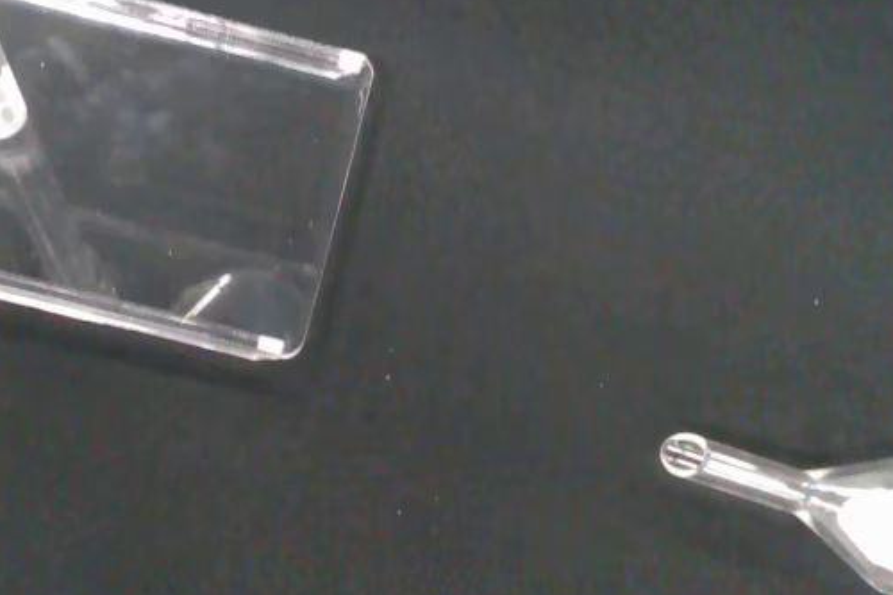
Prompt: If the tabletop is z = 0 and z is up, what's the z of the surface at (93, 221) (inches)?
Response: Relative to the tabletop, the height of the surface at (93, 221) is 0.0 inches.

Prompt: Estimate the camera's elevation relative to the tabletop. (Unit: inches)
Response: The camera is 11.3 inches above the tabletop.

